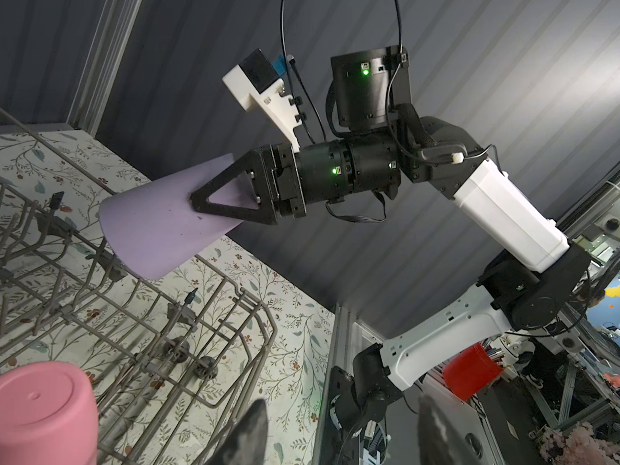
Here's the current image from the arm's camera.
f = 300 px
Depth to point (353,82), please. Reply in plain English.
About 27.2 centimetres.
please estimate depth for point (154,31)
Reply in plain English.
67.0 centimetres.
is point (598,103) behind point (390,382) depth-wise
yes
camera to point (314,323) distance pls
Reply in plain English.
The camera is 69.7 centimetres from point (314,323).
Which one's further back, point (466,88) or point (273,390)? Reply in plain English.
point (466,88)
Between point (314,323) and point (598,103), how far is it? Reply in plain English.
~74.0 centimetres
